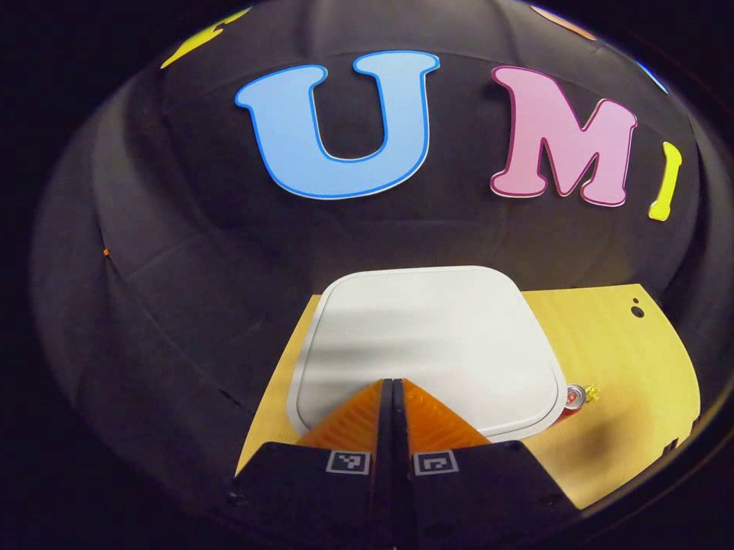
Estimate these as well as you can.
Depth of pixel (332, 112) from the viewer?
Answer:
30.3 cm.
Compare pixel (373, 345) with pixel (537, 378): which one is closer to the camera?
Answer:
Pixel (537, 378).
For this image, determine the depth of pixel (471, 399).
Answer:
13.8 cm.
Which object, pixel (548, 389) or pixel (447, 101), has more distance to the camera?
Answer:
Pixel (447, 101).
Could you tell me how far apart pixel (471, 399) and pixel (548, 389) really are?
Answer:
6.2 cm.
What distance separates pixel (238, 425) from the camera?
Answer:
55.2 cm.
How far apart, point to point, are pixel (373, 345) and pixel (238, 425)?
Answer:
72.0 cm.
